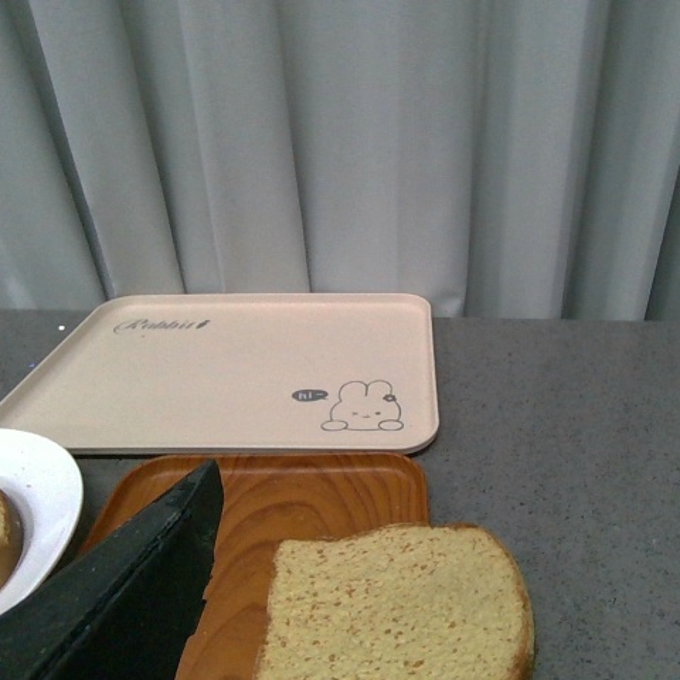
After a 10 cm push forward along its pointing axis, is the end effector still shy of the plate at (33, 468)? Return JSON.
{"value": true}
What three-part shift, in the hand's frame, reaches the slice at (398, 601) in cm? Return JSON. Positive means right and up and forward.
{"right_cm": -1, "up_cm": -20, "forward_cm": 12}
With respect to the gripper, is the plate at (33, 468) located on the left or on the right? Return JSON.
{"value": "left"}
